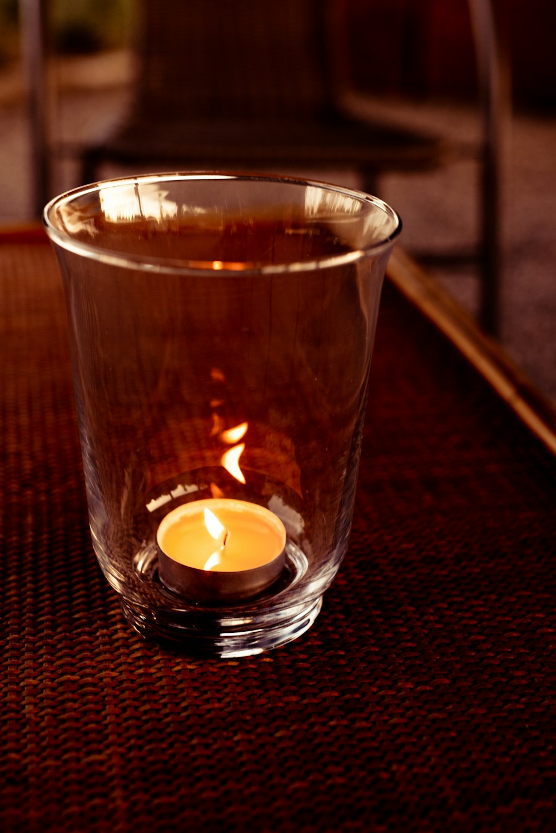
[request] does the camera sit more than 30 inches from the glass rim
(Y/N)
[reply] N.
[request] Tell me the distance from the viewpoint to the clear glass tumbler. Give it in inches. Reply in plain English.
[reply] 17.3 inches from the camera.
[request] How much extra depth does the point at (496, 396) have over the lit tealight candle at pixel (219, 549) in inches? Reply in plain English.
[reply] My estimate is 6.7 inches.
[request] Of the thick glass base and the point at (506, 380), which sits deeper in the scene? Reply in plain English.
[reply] The point at (506, 380) is more distant.
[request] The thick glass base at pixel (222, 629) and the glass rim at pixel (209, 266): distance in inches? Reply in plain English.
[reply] About 4.9 inches.
